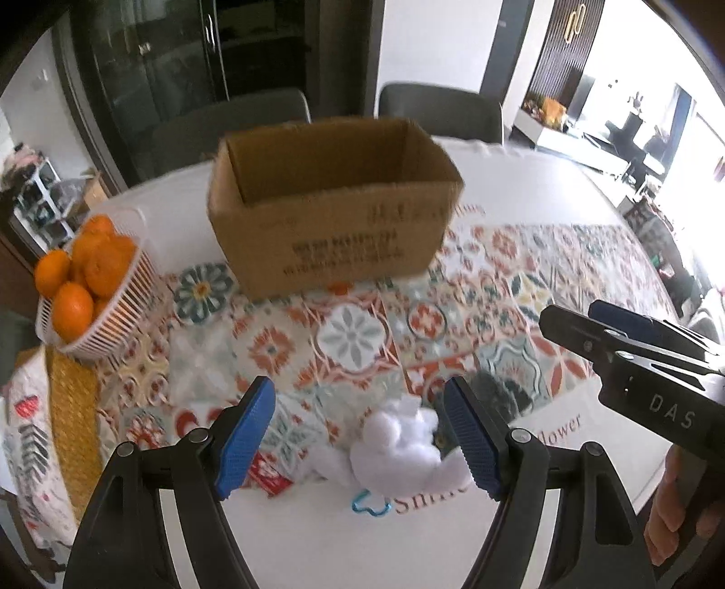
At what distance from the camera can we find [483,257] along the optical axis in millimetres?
383

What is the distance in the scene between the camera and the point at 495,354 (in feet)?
1.025

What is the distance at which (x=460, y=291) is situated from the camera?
1.152 feet

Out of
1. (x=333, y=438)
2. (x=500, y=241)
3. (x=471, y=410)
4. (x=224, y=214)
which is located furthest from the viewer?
(x=500, y=241)

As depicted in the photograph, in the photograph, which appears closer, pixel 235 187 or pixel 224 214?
pixel 224 214

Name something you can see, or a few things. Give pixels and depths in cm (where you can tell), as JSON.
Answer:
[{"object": "red packet", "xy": [272, 474], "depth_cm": 22.6}, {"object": "open cardboard box", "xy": [335, 213], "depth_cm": 22.8}, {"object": "small blue clip", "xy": [369, 510], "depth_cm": 22.1}, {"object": "white fluffy cotton wad", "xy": [399, 446], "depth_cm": 20.8}, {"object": "yellow cloth", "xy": [75, 417]}]

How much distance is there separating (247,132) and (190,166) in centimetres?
33.9

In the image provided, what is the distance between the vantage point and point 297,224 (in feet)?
0.747

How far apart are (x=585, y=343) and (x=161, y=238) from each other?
53.5cm

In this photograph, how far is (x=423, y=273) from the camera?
361 mm

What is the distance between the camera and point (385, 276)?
0.342 m

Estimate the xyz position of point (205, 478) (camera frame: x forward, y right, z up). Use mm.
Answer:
(58, -43, -48)

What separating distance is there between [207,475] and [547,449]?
0.339 feet

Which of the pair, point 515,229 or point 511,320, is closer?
point 511,320

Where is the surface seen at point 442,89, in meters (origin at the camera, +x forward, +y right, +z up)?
(0.518, 0.208, 0.552)

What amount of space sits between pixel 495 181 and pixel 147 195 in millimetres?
739

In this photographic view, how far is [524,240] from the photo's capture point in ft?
1.346

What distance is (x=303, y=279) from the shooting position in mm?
306
